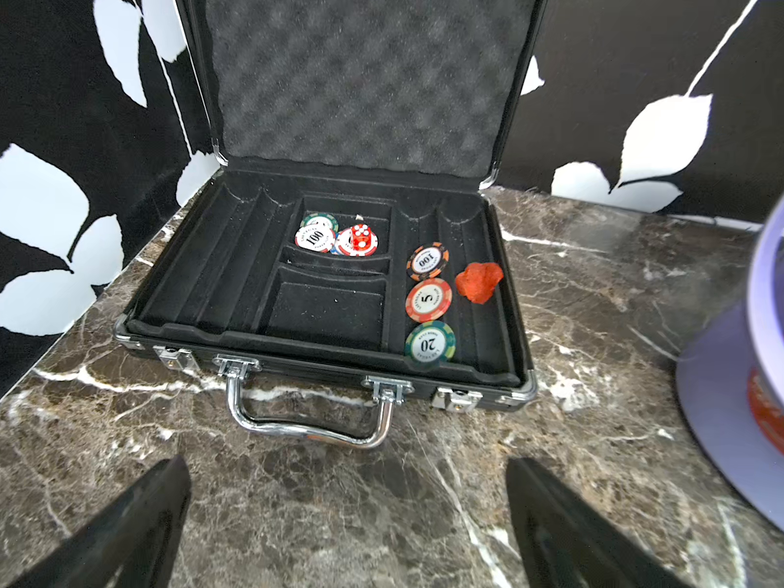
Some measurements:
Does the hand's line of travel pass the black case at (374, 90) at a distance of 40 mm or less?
No.

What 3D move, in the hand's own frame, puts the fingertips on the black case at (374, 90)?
28 mm to the right, then 101 mm up, then 294 mm forward.

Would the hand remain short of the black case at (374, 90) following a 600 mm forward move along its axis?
No.

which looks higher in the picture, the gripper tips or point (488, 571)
The gripper tips.

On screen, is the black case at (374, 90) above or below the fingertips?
Above.

